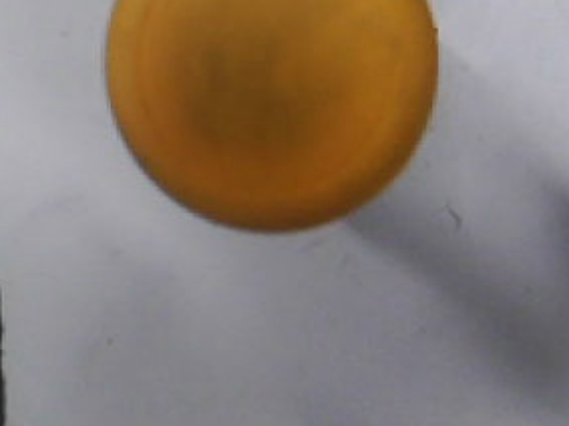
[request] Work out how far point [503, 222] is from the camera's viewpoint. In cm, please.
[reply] 18.7 centimeters.
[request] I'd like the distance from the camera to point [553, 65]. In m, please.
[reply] 0.181 meters.
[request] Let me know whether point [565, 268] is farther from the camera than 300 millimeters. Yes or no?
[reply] No.
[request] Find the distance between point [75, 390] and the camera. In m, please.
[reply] 0.200 meters.
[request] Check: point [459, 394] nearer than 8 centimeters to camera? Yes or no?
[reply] No.
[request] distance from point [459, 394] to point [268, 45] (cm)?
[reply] 10.4 centimeters.
